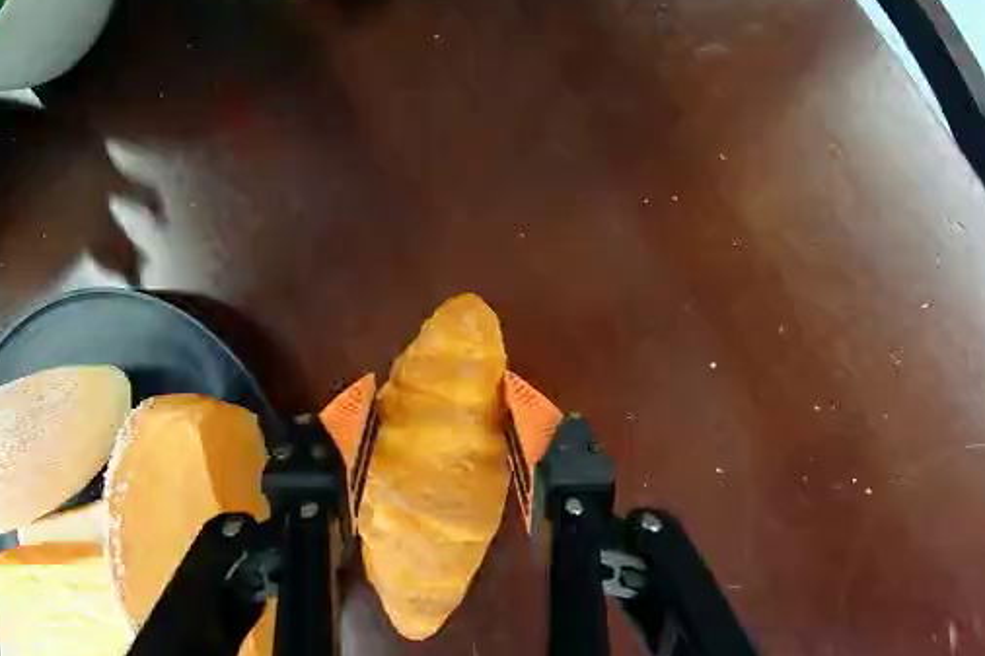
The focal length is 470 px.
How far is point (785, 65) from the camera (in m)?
0.180
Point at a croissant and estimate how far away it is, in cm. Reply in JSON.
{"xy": [437, 499], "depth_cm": 17.0}
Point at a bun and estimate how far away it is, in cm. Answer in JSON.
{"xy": [32, 450], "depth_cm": 21.8}
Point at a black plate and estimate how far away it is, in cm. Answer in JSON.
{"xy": [137, 328], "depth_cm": 25.4}
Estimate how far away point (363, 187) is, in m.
0.228
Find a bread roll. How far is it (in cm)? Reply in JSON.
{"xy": [178, 499], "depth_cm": 18.8}
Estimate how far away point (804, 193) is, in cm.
17.7
